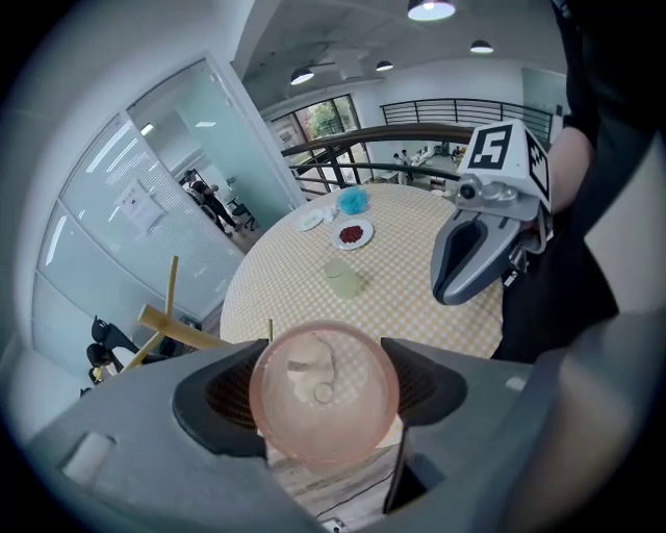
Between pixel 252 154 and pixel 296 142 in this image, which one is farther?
pixel 296 142

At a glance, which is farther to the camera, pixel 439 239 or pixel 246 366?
pixel 439 239

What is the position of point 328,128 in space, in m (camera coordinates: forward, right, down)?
(4.275, 0.012, -4.473)

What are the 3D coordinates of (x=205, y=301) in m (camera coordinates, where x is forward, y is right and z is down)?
(1.783, -1.652, 0.515)

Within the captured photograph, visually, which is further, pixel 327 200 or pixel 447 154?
pixel 447 154

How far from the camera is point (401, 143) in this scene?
394.5cm

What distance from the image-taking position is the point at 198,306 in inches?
68.56

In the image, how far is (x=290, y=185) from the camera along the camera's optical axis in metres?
1.779

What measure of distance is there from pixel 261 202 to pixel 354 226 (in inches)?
79.35

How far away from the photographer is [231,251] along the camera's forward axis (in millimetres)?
1739

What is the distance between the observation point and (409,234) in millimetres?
464

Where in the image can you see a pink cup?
(324,392)

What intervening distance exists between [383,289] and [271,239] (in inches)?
23.87

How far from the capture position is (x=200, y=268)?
158.3 cm

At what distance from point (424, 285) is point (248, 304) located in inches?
22.85

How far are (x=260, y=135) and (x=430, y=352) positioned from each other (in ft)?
6.548

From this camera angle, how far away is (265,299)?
52.7cm

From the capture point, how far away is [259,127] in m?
1.247
